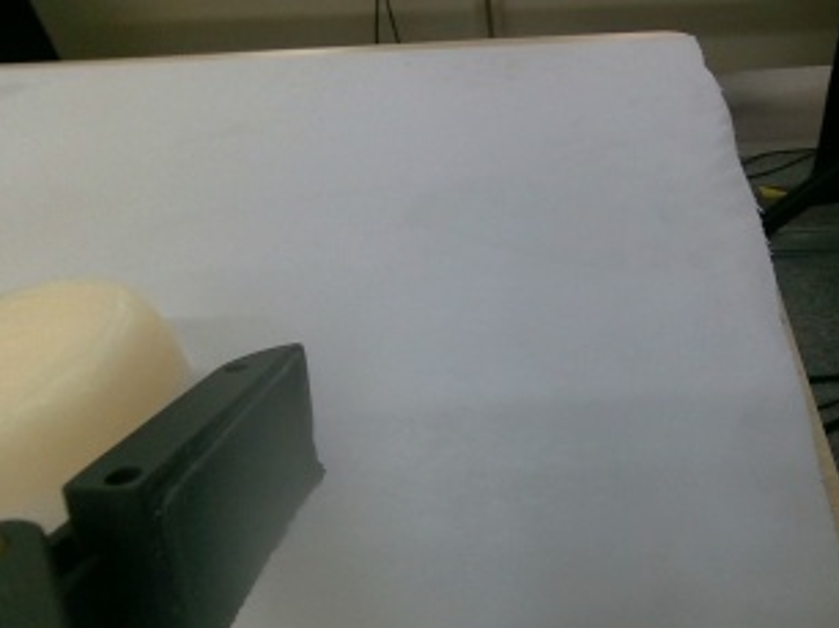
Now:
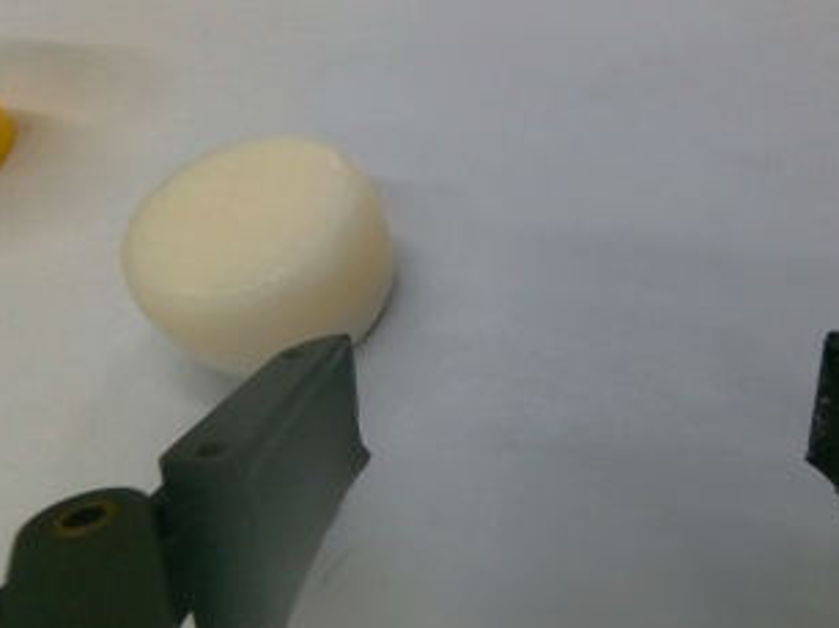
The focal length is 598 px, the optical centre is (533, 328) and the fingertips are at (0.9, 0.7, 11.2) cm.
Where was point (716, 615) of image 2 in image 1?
out of view
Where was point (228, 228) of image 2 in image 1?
out of view
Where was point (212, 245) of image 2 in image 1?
out of view
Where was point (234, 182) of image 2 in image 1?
out of view
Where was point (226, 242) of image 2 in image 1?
out of view
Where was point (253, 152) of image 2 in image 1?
[25, 294]
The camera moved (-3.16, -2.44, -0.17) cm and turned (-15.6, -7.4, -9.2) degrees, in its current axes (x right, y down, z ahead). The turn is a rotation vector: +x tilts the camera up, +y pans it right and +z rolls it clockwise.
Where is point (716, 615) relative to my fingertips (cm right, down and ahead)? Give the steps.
Match in image 1: out of view, so can't triangulate
Estimated depth ≈ 13.0 cm
Right of the camera = (x - centre x) · depth / focal length = (716 - 533) · 13.0 / 598 = 4.0 cm
Down from the camera = (y - centre y) · depth / focal length = (615 - 328) · 13.0 / 598 = 6.2 cm
From the fingertips = (right, down, depth) - fingertips = (4.0, 6.2, 13.0) - (0.9, 0.7, 11.2) = (3.1, 5.5, 1.8) cm
Would closing now pinch that exact spot? no
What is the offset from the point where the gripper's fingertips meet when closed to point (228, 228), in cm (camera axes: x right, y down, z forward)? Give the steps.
Match in image 1: out of view, so can't triangulate
Estimated depth ≈ 15.0 cm
Right of the camera = (x - centre x) · depth / focal length = (228 - 533) · 15.0 / 598 = -7.7 cm
Down from the camera = (y - centre y) · depth / focal length = (228 - 328) · 15.0 / 598 = -2.5 cm
From the fingertips = (right, down, depth) - fingertips = (-7.7, -2.5, 15.0) - (0.9, 0.7, 11.2) = (-8.6, -3.2, 3.8) cm
Would closing now pinch that exact spot? no
